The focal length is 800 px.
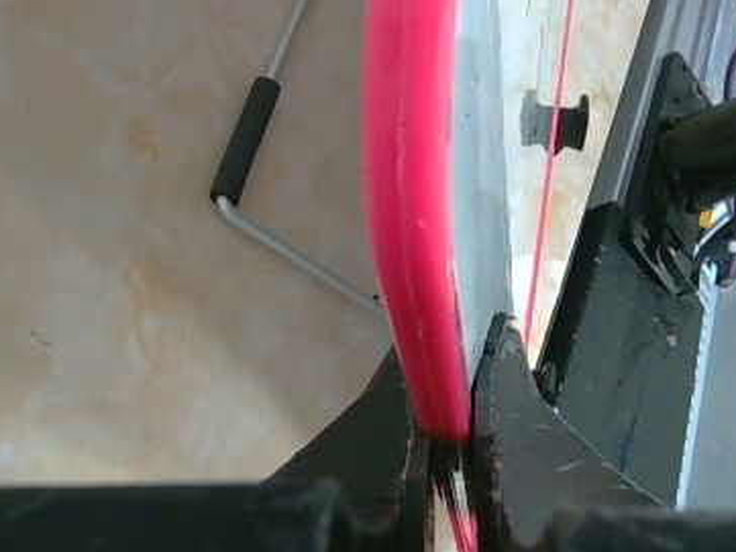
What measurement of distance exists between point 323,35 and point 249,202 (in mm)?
88

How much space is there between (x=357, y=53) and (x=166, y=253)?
13.4cm

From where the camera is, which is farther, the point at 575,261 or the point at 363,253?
the point at 575,261

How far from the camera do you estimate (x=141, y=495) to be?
36 millimetres

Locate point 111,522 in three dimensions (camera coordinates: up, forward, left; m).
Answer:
(-0.011, 0.036, 0.011)

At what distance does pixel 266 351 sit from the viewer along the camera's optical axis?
281 millimetres

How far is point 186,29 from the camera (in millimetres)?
284

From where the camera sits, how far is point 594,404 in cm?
40.7

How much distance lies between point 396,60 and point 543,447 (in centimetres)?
4.6

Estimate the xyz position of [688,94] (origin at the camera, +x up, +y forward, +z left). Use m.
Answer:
(0.133, 0.558, -0.235)

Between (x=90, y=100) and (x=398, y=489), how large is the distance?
21.3cm

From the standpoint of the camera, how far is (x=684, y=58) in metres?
0.57

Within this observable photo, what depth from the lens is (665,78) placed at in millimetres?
545

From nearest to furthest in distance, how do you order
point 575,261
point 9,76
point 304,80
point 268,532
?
1. point 268,532
2. point 9,76
3. point 304,80
4. point 575,261

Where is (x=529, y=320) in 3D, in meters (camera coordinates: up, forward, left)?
(-0.022, 0.386, -0.079)

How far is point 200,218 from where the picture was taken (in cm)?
27.4

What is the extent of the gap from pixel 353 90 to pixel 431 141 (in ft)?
0.89

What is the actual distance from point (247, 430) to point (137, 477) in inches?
1.57

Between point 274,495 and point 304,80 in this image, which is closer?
point 274,495

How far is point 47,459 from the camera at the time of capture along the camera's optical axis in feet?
0.74

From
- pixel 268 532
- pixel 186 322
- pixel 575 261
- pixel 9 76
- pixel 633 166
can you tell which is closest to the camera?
pixel 268 532

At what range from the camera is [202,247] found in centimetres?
27.3
